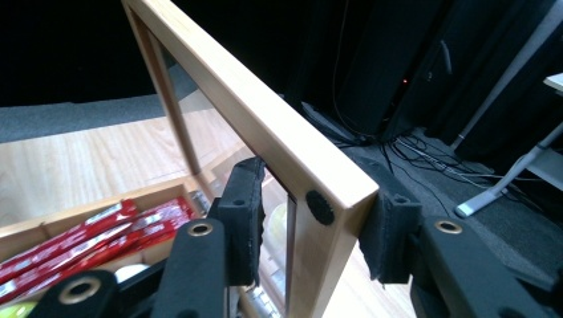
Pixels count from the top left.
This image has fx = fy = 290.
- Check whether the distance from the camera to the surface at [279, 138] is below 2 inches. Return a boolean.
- false
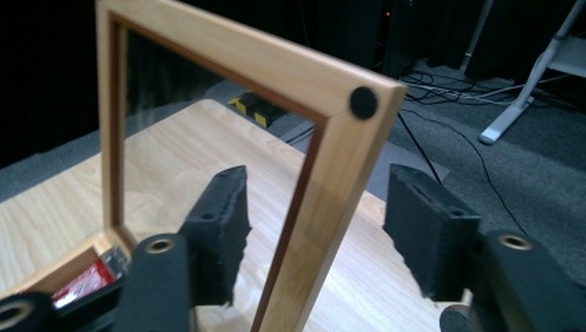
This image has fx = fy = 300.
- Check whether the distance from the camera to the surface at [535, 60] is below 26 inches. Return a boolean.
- false
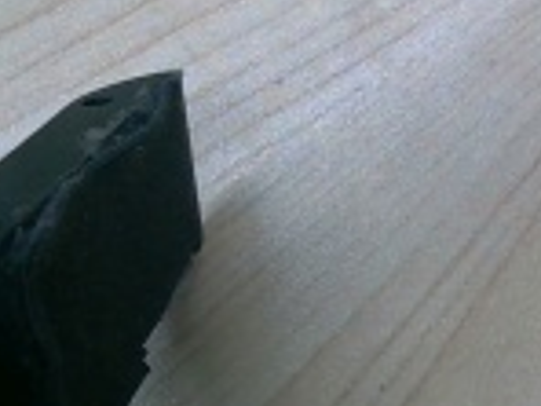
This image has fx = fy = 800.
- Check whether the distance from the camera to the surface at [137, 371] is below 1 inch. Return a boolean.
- false
